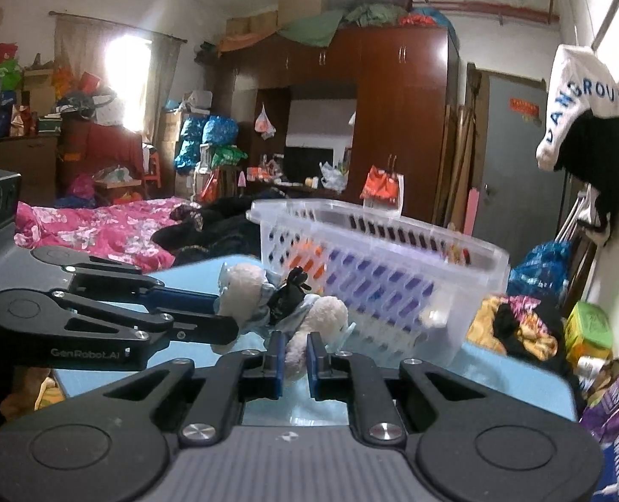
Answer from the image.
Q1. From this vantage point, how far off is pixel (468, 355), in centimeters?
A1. 33.9

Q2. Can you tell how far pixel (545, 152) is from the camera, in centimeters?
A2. 92.1

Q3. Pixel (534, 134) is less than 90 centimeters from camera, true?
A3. No

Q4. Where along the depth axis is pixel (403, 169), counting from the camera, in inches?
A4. 93.1

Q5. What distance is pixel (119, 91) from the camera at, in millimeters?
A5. 2642

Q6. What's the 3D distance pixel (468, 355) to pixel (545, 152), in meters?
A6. 1.042

